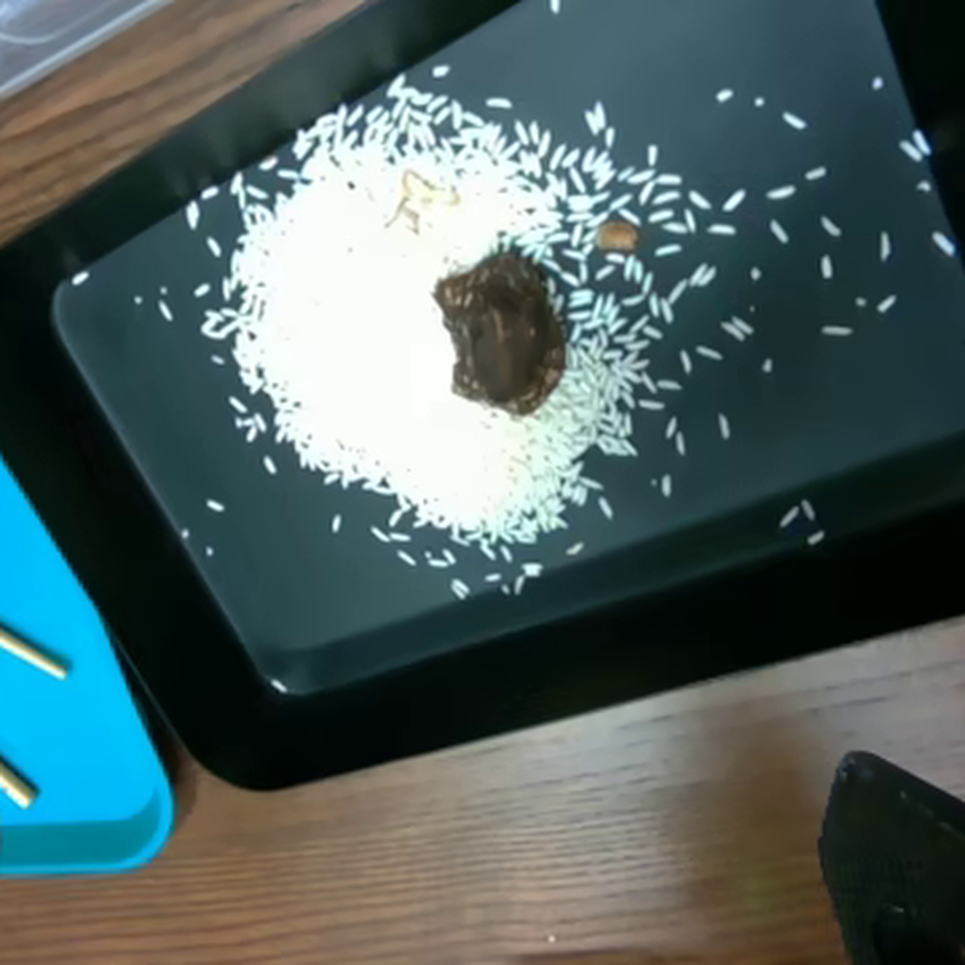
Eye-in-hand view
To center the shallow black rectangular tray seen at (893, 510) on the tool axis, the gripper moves 0.136 m right and 0.037 m down.
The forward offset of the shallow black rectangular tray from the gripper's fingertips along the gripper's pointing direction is 0.146 m.
